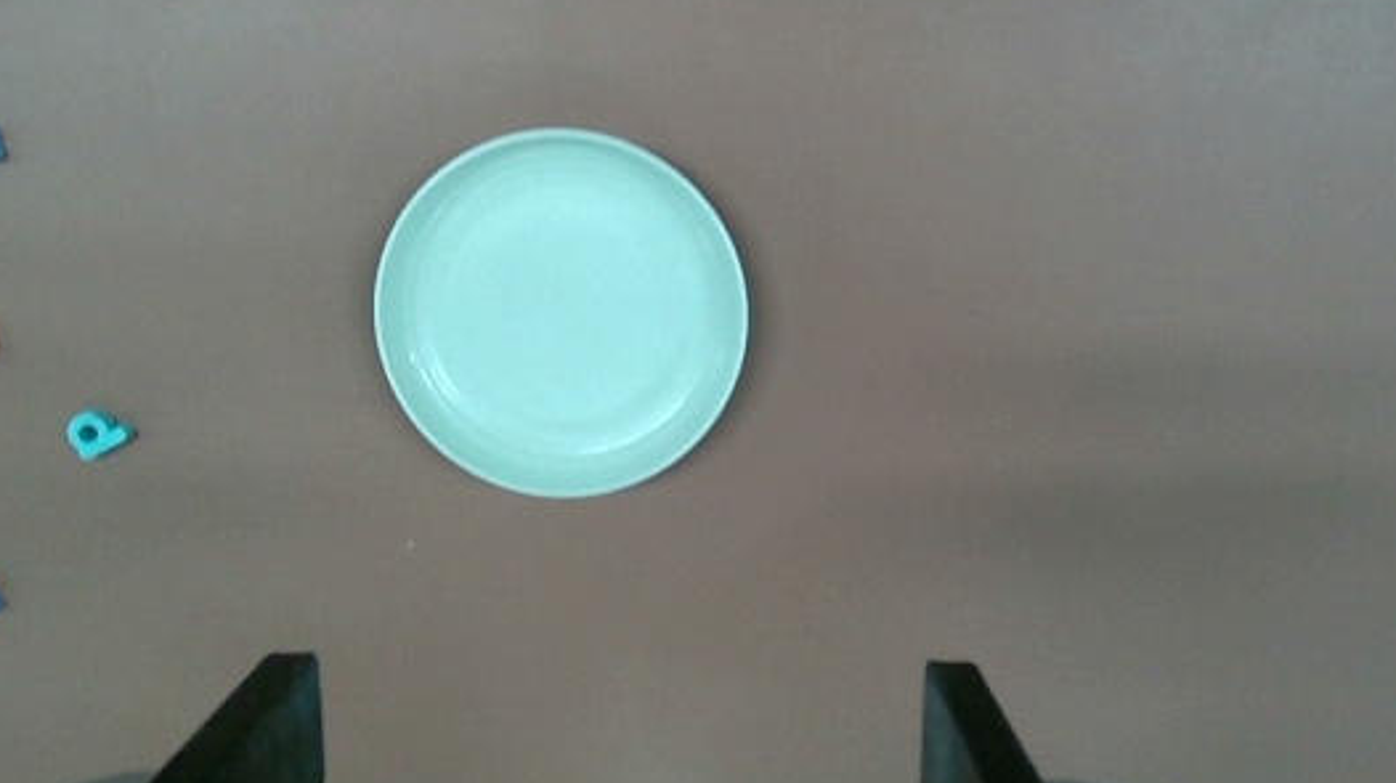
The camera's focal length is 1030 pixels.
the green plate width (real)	7.8 in
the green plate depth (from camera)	22.2 in
